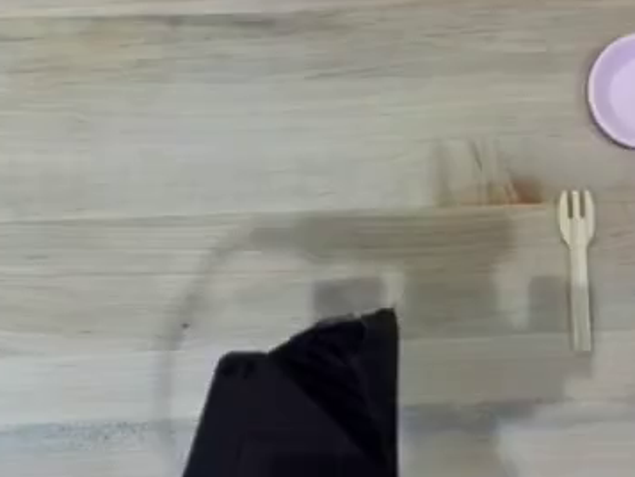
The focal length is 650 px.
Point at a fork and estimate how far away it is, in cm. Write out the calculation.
Pixel: (578, 262)
Endpoints: (575, 191), (575, 351)
Size in the image = 351 - 191 = 160 px
Physical size ≈ 11.2 cm
Distance from the camera = focal length · physical size / size in the image = 650 · 11.2 / 160 = 45.5 cm
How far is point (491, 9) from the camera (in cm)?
45.0
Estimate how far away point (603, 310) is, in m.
0.456
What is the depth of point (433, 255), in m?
0.450
